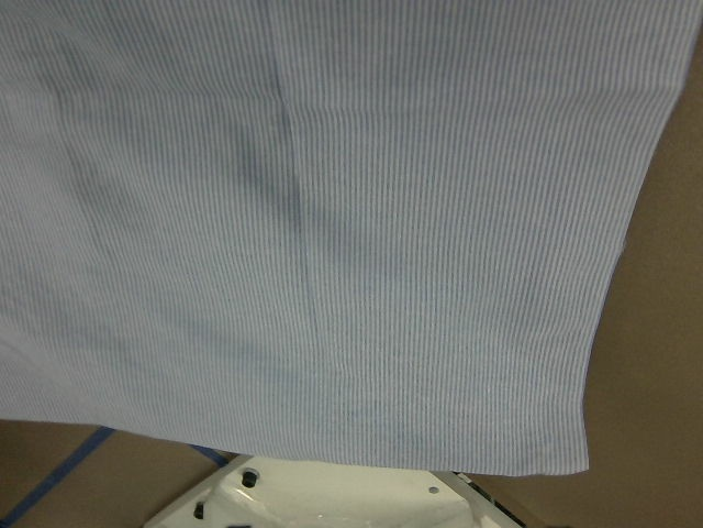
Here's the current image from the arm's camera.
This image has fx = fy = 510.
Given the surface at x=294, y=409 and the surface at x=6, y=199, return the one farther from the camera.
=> The surface at x=294, y=409.
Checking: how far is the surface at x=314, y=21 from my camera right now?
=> Approx. 8.6 inches.
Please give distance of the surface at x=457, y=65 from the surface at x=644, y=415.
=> Approx. 9.3 inches.
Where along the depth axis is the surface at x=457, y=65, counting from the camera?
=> Approx. 8.7 inches.
